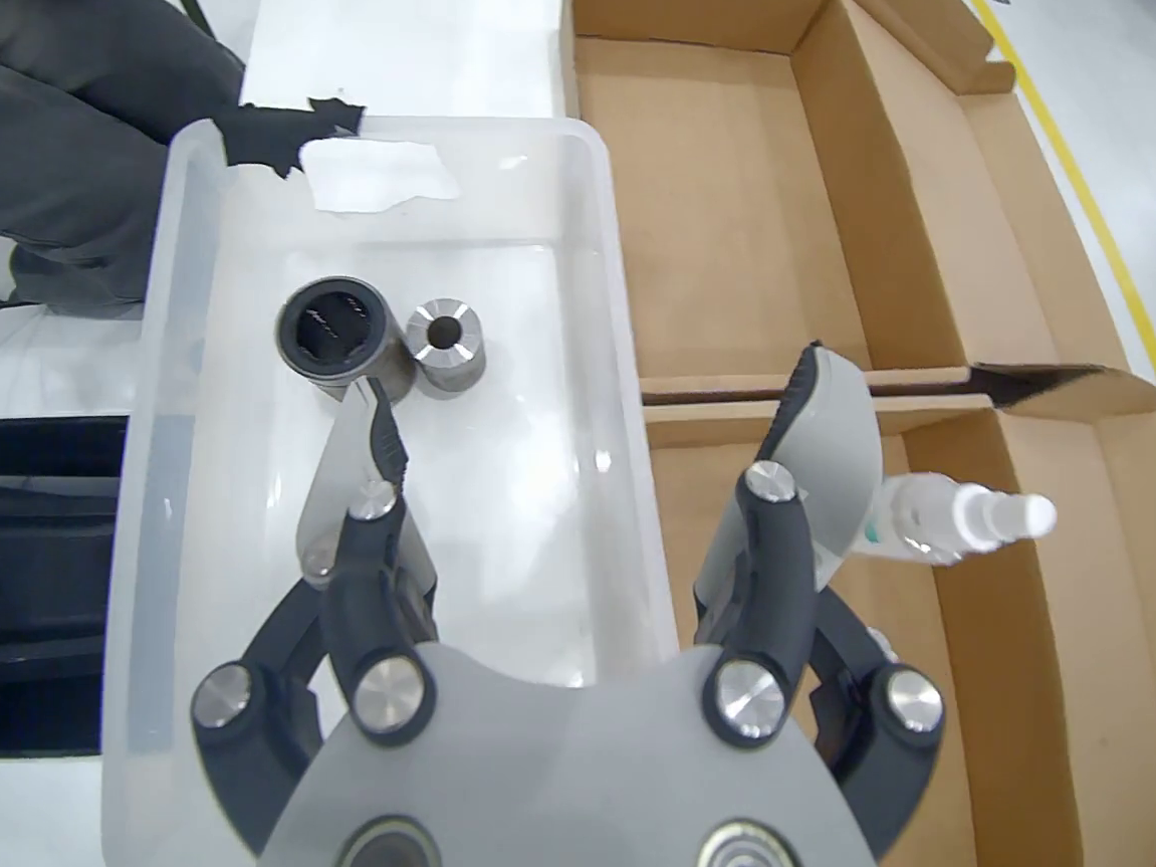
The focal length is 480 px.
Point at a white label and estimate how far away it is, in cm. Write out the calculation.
Location: (377, 171)
Edges: (305, 175), (451, 175)
Span in pixels = 451 − 305 = 146 px
Actual span ≈ 7.3 cm
Depth = focal length × actual span / span in pixels = 480 × 7.3 / 146 = 24.0 cm
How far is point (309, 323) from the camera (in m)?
0.230
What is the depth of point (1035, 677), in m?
0.235
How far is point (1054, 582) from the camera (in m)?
0.242
